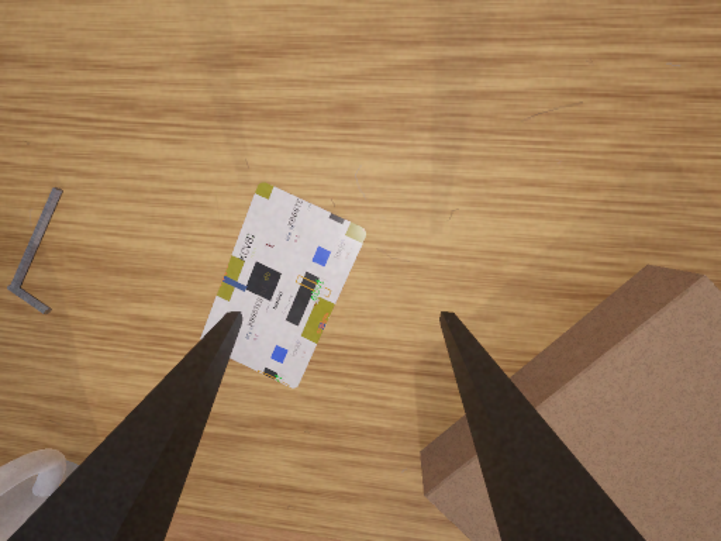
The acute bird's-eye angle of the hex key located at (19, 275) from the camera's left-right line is 56°.
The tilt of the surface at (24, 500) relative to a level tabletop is 82°.
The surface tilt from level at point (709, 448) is 0°.
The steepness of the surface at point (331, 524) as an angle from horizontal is 0°.
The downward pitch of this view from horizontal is 79°.
